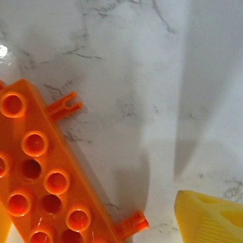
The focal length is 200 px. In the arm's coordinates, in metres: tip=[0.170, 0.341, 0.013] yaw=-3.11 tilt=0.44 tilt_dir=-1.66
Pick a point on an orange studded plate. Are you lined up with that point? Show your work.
Orange studded plate: at (28, 172)
Spot straight below the gripper: (94, 200)
Offset right in the image: about -0.026 m
Offset up in the image: about 0.017 m
Image right, in the arm's axes = (cos(yaw), sin(yaw)) = (cos(-3.11), sin(-3.11)) = (-1.000, -0.032)
Image up, in the arm's axes = (-sin(yaw), cos(yaw)) = (0.032, -1.000)
Move = offset right * image right + offset up * image up = -0.026 * (-1.000, -0.032) + 0.017 * (0.032, -1.000) = (0.027, -0.016) m
New position = tip + move = (0.170, 0.341) + (0.027, -0.016) = (0.197, 0.325) m
Distance to move = sqrt(0.027^2 + (-0.016)^2) = 0.031 m
Lined up (within 0.02 m)? 0.031 >= 0.02, so no
